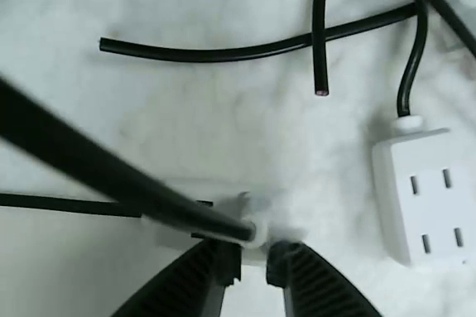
Judging from the image, the white plug @ (427, 213) is about 60 mm long.
